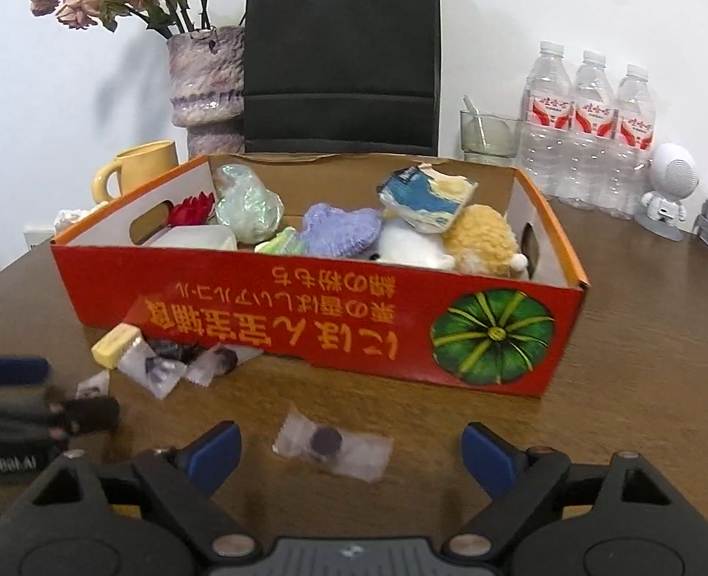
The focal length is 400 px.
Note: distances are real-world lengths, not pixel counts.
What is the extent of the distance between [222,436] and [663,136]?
0.661 meters

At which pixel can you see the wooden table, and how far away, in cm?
(677, 348), 23.4 cm

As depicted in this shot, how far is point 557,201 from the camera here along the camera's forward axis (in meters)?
0.513

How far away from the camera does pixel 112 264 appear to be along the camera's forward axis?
0.709ft

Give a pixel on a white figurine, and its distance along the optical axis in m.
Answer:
[669, 191], 0.425 m

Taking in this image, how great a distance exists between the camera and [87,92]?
0.685 m

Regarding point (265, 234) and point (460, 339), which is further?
point (265, 234)

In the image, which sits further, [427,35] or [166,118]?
[166,118]

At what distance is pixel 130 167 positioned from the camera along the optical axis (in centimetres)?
48.1

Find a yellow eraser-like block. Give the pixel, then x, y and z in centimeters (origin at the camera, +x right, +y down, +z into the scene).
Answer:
[115,345], at (-15.2, 3.3, 22.3)

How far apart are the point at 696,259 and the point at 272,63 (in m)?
0.614

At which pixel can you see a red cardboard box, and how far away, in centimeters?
[245,305], 20.9 centimeters

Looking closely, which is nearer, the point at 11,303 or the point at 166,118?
the point at 11,303

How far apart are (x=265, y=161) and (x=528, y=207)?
0.263m

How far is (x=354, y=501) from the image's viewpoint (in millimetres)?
152

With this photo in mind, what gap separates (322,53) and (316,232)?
0.314 meters

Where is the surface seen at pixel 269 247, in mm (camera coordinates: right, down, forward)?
(-58, -28, 271)

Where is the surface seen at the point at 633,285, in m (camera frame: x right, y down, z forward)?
(0.263, -0.010, 0.315)

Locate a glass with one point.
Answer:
(488, 134)

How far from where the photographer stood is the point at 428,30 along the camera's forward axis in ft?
1.284

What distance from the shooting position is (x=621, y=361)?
0.738 ft

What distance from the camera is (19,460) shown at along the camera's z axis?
99 mm
